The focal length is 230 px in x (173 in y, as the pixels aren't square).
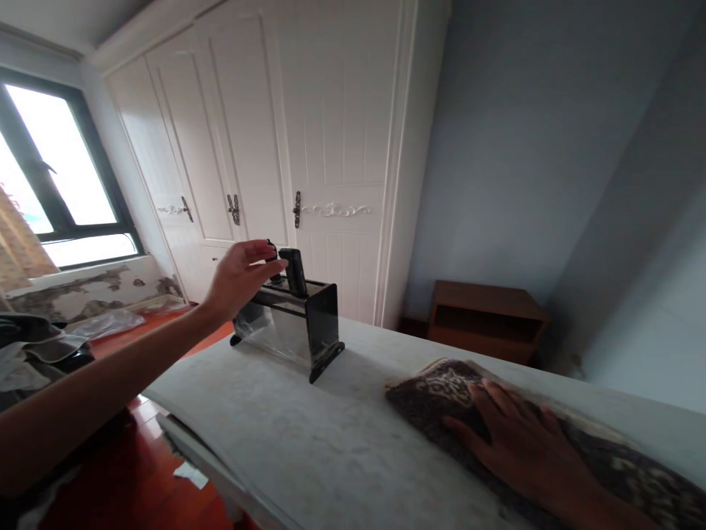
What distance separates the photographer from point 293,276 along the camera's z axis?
0.328 meters

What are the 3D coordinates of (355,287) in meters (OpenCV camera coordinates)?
(0.005, 0.146, 1.118)

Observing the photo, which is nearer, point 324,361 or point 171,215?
point 324,361

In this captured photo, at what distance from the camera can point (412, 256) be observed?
156.0cm

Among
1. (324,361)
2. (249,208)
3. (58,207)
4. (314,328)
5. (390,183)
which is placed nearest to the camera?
(314,328)

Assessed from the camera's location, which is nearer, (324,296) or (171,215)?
(324,296)

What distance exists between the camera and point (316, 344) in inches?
14.86

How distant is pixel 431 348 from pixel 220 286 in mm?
462

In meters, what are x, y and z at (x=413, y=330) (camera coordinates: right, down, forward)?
(0.431, 0.637, 1.757)

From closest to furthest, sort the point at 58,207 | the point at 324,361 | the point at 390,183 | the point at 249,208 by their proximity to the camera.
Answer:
1. the point at 324,361
2. the point at 390,183
3. the point at 249,208
4. the point at 58,207

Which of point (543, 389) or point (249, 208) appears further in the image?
point (249, 208)

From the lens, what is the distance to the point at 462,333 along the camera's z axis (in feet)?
4.352

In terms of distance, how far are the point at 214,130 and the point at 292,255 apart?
131.8cm

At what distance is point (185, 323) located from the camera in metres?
0.216

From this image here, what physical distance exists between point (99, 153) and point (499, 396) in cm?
265.7

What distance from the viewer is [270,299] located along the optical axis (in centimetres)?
37.4

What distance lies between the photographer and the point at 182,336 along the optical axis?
0.715ft

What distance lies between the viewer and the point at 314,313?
0.356m

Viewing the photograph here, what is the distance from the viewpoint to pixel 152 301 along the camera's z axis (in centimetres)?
191.7

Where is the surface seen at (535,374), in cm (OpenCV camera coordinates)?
(31.7, 25.7, 45.0)

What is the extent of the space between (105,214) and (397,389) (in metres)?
2.508

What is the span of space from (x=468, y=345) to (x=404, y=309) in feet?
1.584

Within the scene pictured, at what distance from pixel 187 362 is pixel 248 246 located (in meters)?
0.380
